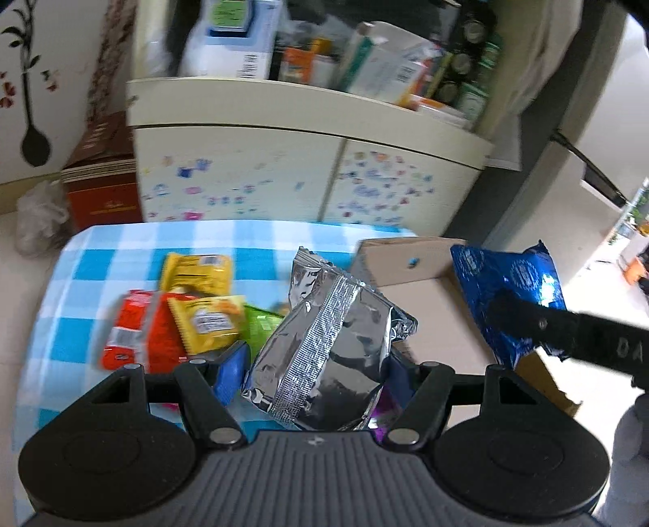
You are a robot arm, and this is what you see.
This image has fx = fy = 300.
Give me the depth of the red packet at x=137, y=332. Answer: From where the picture was taken, the red packet at x=137, y=332 is about 24.5 centimetres away.
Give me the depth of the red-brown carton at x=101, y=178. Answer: From where the picture was taken, the red-brown carton at x=101, y=178 is about 45.9 centimetres away.
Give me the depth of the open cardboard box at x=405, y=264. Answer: From where the picture was taken, the open cardboard box at x=405, y=264 is about 37.9 centimetres away.
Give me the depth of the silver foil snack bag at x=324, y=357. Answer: From where the picture was taken, the silver foil snack bag at x=324, y=357 is about 12.4 centimetres away.
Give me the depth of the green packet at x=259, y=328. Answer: From where the picture was taken, the green packet at x=259, y=328 is about 26.5 centimetres away.
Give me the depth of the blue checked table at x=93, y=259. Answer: From where the picture was taken, the blue checked table at x=93, y=259 is about 32.1 centimetres away.
